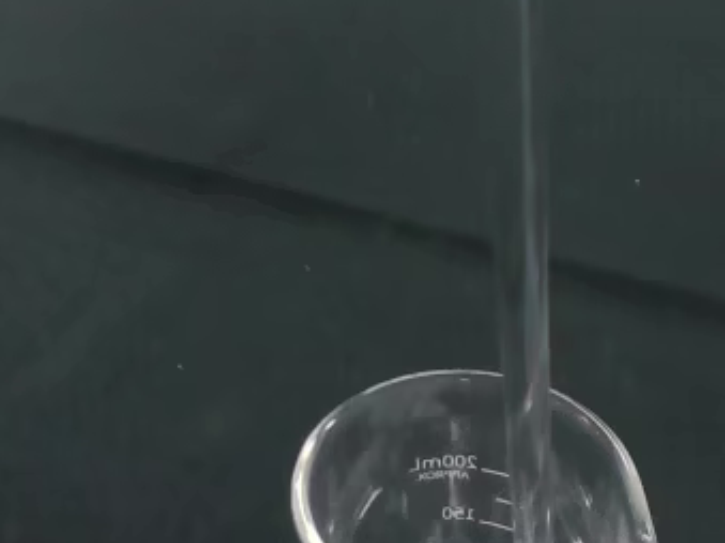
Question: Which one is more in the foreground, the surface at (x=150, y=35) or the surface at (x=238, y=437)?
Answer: surface at (x=238, y=437)

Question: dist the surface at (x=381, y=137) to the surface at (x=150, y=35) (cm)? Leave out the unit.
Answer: 14.3

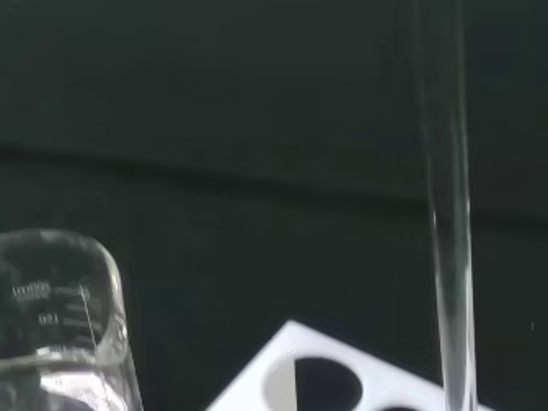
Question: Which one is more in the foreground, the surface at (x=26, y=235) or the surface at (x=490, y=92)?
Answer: surface at (x=26, y=235)

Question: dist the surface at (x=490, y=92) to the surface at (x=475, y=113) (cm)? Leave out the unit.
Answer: 2.4

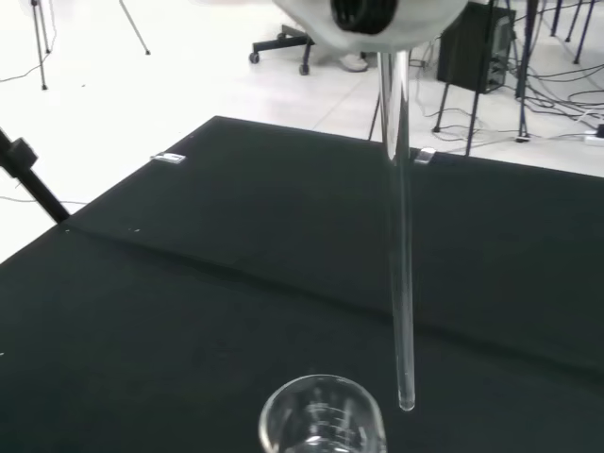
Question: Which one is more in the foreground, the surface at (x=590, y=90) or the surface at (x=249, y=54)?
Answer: surface at (x=590, y=90)

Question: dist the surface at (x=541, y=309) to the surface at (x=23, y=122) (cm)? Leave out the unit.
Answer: 271.9

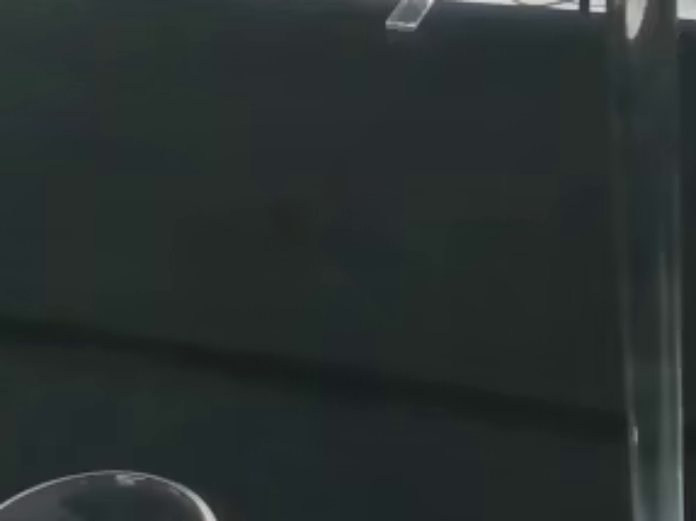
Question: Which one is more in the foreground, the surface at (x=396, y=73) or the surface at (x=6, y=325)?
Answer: surface at (x=6, y=325)

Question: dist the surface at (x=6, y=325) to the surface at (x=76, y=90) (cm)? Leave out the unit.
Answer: 20.1

